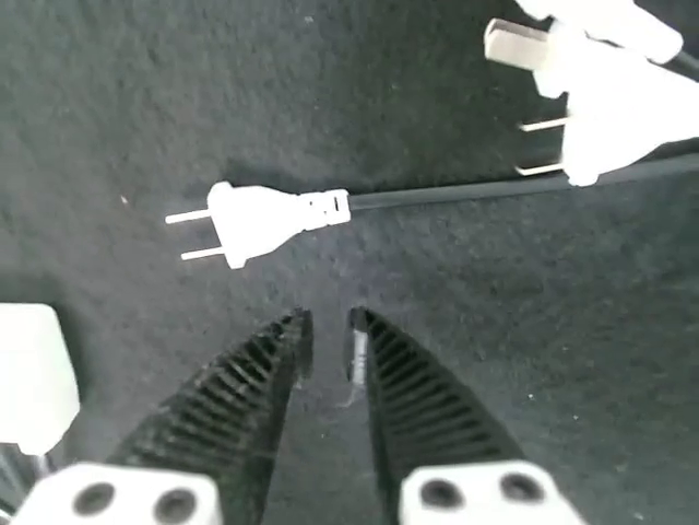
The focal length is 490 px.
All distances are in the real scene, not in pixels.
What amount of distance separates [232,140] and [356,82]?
4.0 cm

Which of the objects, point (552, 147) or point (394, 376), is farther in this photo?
point (552, 147)

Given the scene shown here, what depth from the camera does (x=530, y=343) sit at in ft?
0.570

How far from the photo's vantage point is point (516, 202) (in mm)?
150

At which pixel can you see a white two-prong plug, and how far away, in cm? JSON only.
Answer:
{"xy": [268, 213], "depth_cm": 15.3}

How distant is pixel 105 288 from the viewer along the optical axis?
0.573ft

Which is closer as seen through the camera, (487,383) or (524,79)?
(524,79)

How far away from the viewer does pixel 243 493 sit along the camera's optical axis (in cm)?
8.3

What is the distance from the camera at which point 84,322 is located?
0.599 feet

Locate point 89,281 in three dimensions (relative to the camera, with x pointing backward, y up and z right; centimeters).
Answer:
(-17.4, -0.9, -8.9)

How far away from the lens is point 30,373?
0.557 feet

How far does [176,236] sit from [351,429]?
0.102 m

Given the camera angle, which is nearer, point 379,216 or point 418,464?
point 418,464

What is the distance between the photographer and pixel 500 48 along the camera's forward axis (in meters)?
0.122

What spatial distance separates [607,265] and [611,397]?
0.057m

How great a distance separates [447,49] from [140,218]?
0.348ft

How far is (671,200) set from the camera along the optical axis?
0.147 meters

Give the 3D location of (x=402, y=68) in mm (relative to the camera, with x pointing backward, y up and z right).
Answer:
(-134, 50, 16)
